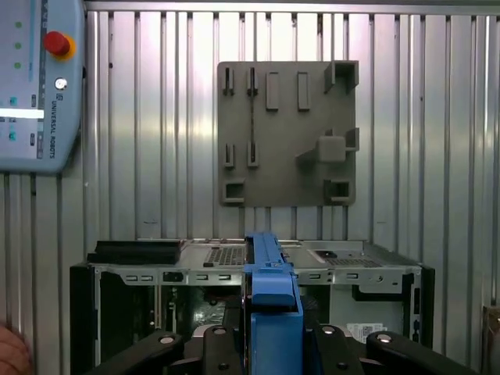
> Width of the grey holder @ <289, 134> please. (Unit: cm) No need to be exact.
approx. 20 cm
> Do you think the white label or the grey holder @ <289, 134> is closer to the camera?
the white label
